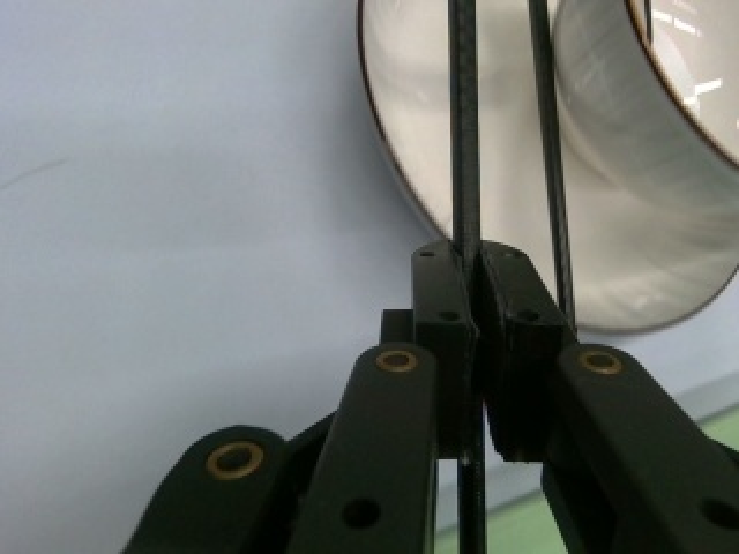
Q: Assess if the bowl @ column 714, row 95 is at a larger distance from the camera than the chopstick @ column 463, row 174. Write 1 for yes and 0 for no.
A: 1
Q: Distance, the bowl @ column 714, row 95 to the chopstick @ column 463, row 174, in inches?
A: Somewhere around 6.3 in.
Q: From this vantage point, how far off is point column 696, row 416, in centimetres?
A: 20.3 cm from the camera.
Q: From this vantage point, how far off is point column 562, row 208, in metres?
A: The camera is 0.160 m from point column 562, row 208.
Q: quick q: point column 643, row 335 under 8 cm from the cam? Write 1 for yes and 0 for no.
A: 0
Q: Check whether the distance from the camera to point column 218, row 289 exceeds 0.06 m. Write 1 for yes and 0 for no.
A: 1
